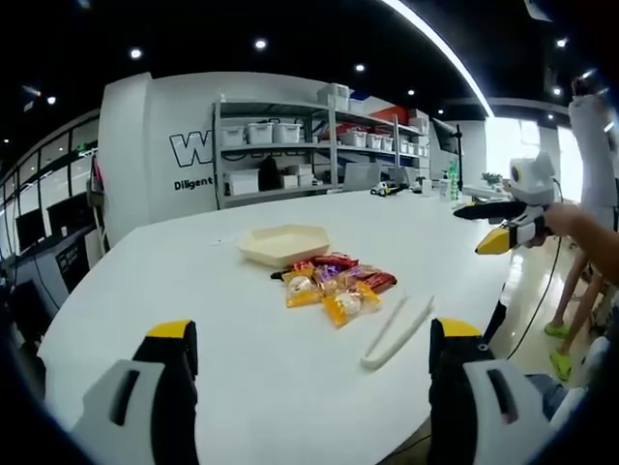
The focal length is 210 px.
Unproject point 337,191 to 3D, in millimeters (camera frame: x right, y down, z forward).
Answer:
(280, -484, 2346)

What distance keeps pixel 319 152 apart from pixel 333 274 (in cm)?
303.7

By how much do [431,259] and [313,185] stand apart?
232.4 cm

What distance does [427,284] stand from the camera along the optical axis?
29.5 cm

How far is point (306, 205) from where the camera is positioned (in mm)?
1022

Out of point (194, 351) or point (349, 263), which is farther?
point (349, 263)

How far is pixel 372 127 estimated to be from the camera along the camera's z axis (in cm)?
337.1

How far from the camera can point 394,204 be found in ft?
3.224

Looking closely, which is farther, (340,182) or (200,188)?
(340,182)

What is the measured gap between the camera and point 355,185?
2356mm

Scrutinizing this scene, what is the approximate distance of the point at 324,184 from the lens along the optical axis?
2.618 metres

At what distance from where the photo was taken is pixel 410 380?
140 mm

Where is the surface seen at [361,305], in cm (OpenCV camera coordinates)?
(6.4, 9.7, 25.5)

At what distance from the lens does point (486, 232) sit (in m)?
0.498

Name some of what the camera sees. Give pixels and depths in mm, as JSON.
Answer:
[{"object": "shallow cream hexagonal tray", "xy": [284, 244], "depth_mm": 490}, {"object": "white desk", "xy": [242, 334], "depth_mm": 217}]

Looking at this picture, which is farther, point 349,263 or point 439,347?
point 349,263

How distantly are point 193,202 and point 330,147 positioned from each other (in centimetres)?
191.2

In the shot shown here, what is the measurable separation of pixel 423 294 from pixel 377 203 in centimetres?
79.2
